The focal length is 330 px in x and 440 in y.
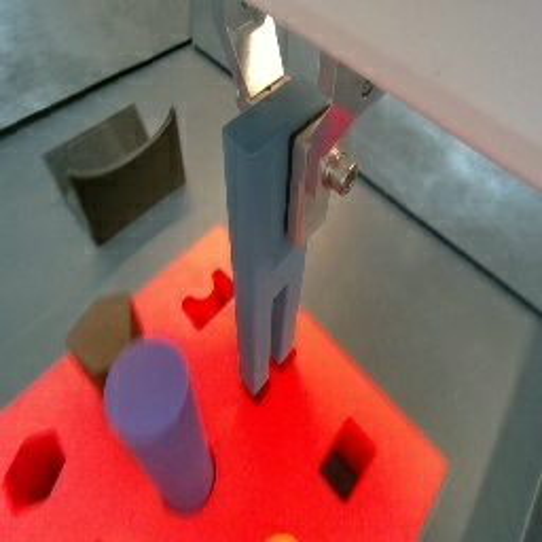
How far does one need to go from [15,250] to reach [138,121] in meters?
0.183

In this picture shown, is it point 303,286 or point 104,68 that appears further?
point 104,68

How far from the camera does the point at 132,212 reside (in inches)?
14.65

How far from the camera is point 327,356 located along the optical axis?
24.8 centimetres

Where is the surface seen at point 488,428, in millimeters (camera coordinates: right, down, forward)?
(186, 97, 274)

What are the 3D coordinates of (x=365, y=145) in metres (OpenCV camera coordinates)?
(0.127, -0.122, 0.418)

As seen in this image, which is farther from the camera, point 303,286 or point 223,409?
point 303,286

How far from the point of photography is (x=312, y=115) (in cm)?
12.4

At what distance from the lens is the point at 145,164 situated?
35.6cm

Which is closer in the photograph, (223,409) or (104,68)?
(223,409)

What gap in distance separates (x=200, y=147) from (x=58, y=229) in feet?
0.617

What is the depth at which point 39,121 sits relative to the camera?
0.468 meters

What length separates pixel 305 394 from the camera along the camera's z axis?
0.233 metres

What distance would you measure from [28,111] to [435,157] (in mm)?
535

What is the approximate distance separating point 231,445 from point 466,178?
0.325 m

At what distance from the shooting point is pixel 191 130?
1.527 ft

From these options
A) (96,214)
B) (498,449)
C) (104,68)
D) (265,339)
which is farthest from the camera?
(104,68)

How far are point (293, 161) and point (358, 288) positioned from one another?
229 mm

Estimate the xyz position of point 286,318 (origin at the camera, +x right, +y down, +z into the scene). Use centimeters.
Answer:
(1.4, 2.1, 20.5)

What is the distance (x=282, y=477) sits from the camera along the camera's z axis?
20.7 cm

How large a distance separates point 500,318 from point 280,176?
0.993 feet

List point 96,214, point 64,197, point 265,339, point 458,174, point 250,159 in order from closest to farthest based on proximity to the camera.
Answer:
point 250,159 < point 265,339 < point 96,214 < point 458,174 < point 64,197

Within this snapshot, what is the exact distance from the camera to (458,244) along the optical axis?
362 mm
